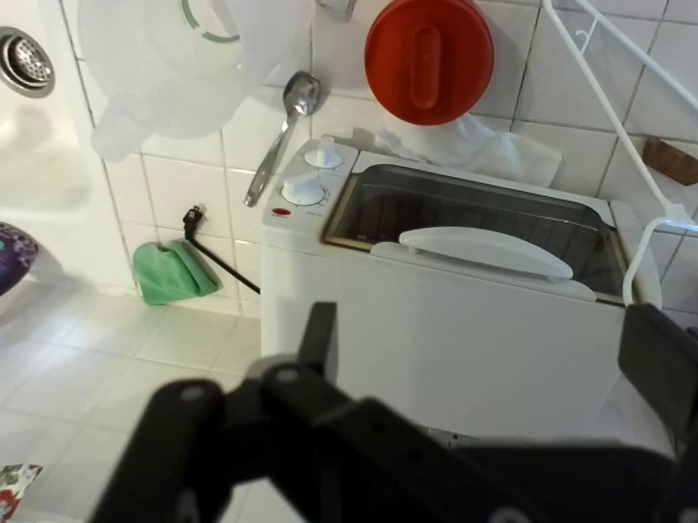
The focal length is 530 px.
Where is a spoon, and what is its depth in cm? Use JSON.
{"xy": [273, 155], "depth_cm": 64.4}
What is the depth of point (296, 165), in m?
0.55
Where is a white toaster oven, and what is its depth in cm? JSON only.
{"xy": [440, 320], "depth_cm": 48.9}
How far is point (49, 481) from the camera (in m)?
0.59
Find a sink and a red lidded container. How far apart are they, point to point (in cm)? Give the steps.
Sink: pixel (3, 168), depth ≈ 88.4 cm
Red lidded container: pixel (389, 73), depth ≈ 50.2 cm
Difference in the image plane ≈ 63.4 cm
Depth difference = 88.4 - 50.2 = 38.2 cm
Straight-line distance = sqrt(difference in the image plane^2 + depth difference^2) = sqrt(63.4^2 + 38.2^2) = 74.0 cm
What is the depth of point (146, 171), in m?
0.70
